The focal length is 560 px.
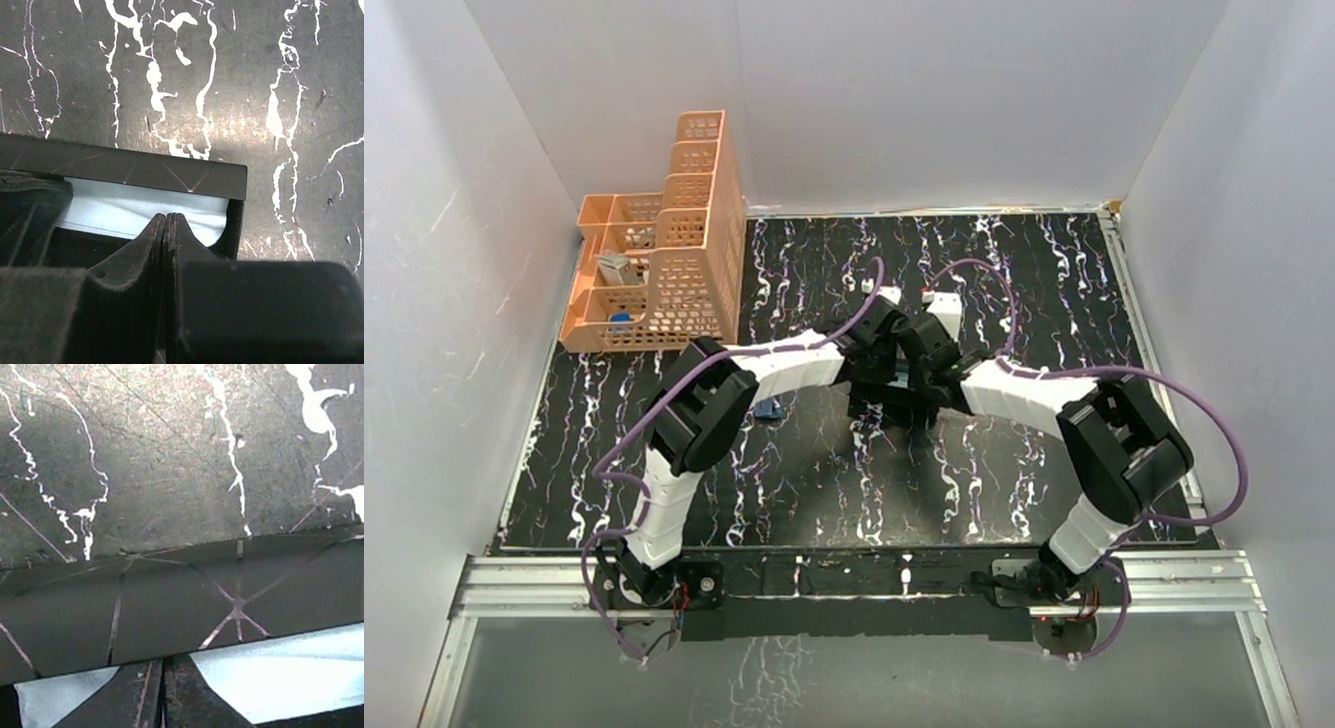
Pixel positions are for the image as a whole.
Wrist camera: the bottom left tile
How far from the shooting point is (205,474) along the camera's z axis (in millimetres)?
147

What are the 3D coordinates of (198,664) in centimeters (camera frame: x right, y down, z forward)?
(0.4, 3.1, 14.4)

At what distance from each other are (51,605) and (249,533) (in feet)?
0.197

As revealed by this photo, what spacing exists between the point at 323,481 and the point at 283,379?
0.095ft

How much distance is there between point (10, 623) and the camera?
0.373 ft

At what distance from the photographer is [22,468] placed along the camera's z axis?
0.137 m

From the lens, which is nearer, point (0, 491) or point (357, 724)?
point (0, 491)

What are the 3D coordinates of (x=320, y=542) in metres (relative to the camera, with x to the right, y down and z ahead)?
(0.033, -0.001, 0.133)

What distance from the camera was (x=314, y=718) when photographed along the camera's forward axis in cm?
15.8

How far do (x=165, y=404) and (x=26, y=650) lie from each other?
0.069 m

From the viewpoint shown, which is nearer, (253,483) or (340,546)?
(340,546)

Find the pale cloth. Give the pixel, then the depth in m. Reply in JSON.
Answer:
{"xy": [350, 661], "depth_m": 0.152}

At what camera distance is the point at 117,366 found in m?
0.138

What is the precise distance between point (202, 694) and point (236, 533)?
0.199ft

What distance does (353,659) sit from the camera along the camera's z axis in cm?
15.2

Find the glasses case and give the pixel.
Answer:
[236,590]

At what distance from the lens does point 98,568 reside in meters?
0.127

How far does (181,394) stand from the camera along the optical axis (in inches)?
5.60
